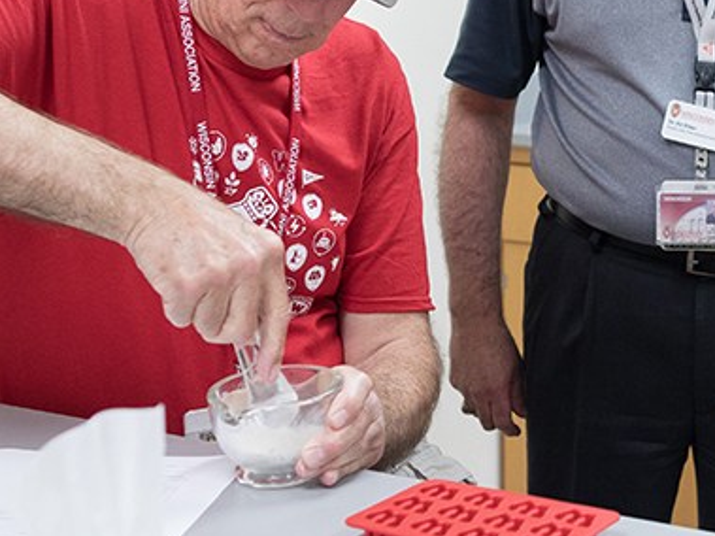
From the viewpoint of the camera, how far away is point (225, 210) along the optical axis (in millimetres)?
1066

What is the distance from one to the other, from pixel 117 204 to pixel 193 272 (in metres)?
0.10

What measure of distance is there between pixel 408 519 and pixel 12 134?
0.41 meters

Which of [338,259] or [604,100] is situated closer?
[338,259]

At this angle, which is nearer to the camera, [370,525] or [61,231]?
[370,525]

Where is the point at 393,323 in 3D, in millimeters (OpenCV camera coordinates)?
(39, 58, 1504)

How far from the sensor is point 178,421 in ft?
4.59

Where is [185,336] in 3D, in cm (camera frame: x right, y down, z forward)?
(-16, 6, 140)

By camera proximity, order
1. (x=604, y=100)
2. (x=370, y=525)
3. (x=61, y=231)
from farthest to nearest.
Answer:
(x=604, y=100) > (x=61, y=231) > (x=370, y=525)

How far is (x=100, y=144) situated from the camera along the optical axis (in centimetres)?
110

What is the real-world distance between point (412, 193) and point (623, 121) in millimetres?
451

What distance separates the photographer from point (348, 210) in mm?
1487

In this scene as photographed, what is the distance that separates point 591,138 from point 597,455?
451 mm

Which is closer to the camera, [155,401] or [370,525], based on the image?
[370,525]

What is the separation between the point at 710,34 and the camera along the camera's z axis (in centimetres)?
180

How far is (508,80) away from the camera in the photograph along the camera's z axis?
6.57 feet

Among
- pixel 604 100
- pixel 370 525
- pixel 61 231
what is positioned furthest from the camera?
pixel 604 100

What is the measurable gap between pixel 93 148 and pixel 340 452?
0.30 metres

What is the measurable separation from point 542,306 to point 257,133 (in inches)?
28.5

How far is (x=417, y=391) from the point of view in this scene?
4.65ft

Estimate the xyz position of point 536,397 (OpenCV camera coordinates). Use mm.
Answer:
(263, 190, 2065)

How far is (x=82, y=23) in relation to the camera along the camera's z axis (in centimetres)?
139

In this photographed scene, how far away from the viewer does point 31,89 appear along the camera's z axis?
1407mm
